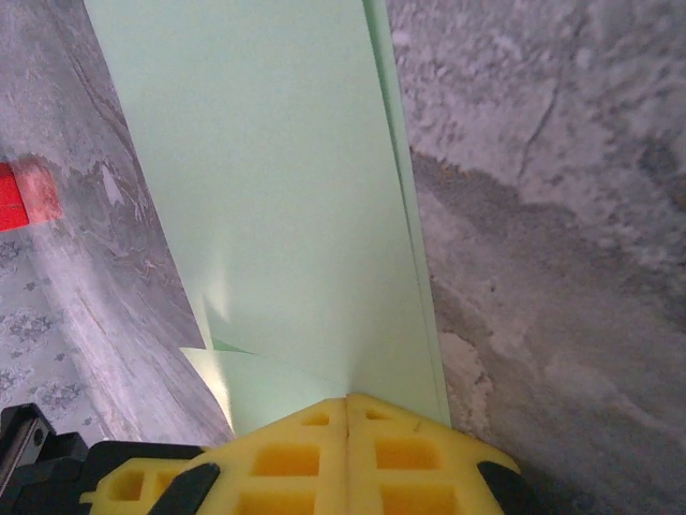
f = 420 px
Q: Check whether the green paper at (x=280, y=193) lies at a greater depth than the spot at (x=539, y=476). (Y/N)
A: Y
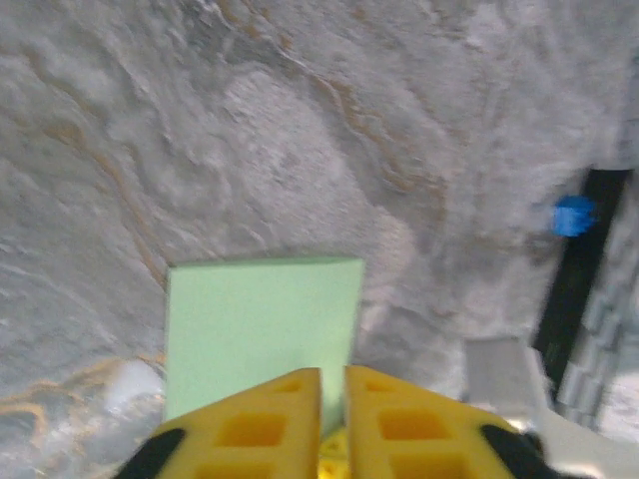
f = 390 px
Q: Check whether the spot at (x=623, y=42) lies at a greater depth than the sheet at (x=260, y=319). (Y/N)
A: Y
